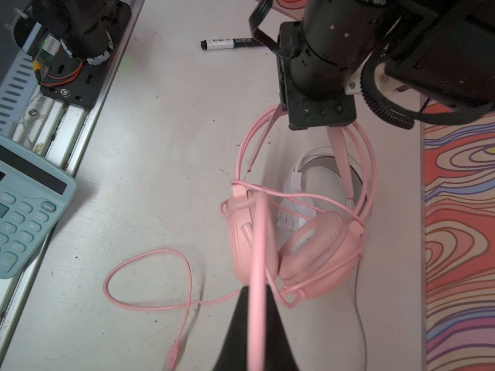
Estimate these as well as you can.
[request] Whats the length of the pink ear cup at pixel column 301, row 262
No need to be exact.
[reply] About 4 inches.
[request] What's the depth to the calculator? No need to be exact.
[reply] 12 inches.
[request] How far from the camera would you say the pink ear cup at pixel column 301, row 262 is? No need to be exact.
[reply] Around 10 inches.
